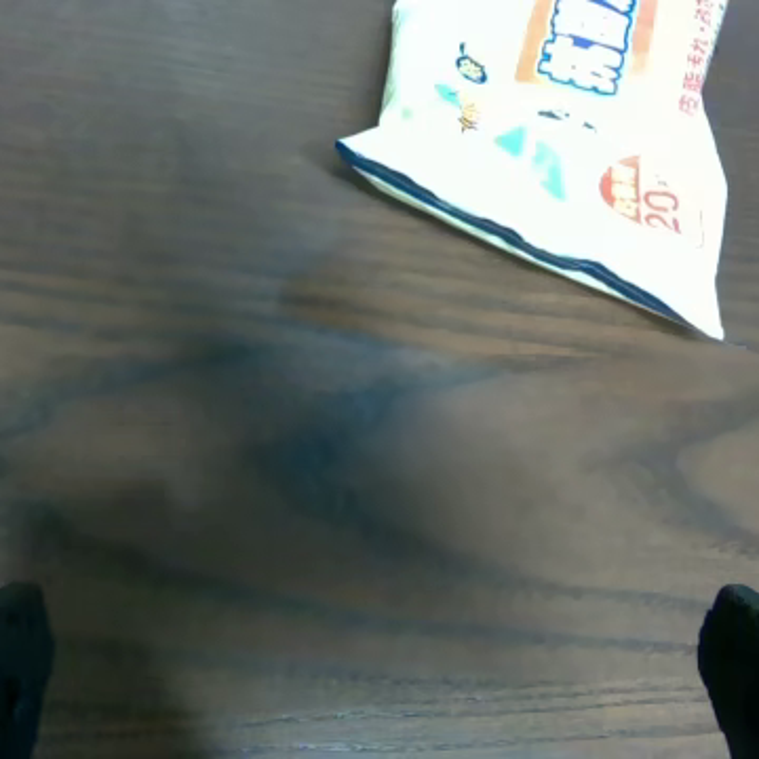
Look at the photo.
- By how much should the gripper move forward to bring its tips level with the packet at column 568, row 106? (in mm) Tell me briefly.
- Approx. 160 mm.
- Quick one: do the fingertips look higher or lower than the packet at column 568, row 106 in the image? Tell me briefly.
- The fingertips are lower in the image.
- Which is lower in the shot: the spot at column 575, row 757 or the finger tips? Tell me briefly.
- The spot at column 575, row 757 is lower in the shot.
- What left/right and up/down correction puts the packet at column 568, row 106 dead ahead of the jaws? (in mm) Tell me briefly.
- Correction is 63 mm to the right and 55 mm up.
